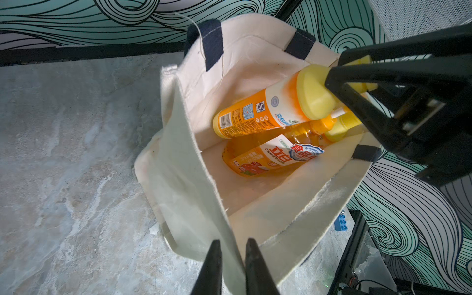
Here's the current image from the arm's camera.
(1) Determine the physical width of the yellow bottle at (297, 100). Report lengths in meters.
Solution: Approximately 0.05 meters.
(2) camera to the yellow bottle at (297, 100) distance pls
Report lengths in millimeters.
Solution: It's 178 millimeters away.
